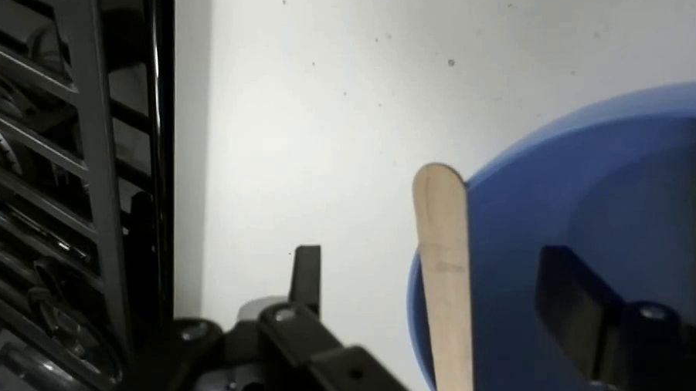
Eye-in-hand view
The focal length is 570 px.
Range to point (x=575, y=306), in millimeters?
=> Approximately 145mm.
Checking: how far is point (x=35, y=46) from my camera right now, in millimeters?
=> Approximately 333mm.
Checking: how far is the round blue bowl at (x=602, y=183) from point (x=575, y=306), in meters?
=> Approximately 0.09m.
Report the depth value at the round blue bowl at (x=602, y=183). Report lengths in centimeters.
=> Approximately 22cm.
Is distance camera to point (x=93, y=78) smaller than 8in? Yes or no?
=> No.
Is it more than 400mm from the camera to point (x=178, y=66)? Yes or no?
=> No.
